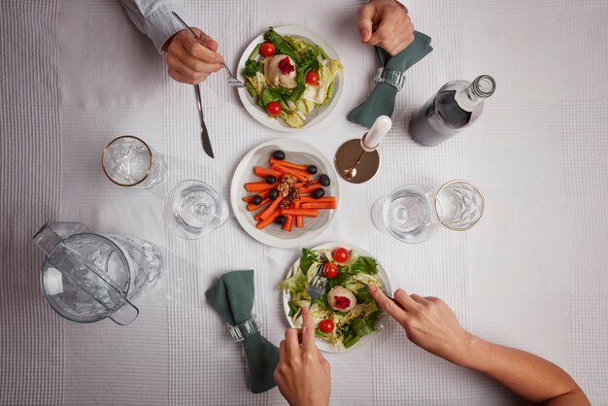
Question: How far apart are the glass pitcher @ (95, 272) and the white plate with salad @ (340, 295) in real space, point to point in centimeters?
Answer: around 42.4 cm

Question: Could a parallel gripper set to 30 cm close around the glass pitcher?
Answer: yes

Question: Give me the range from the camera to the glass pitcher. [centimeters]
Answer: around 85.1 cm

Question: Width of the white plate with salad @ (340, 295) greater than 29 cm?
Answer: no

Question: What depth does the camera see the glass water bottle at in centimeters?
Answer: around 92.3 cm

Question: Looking at the picture, what's the actual width of the glass water bottle in centimeters?
Answer: around 7.9 cm

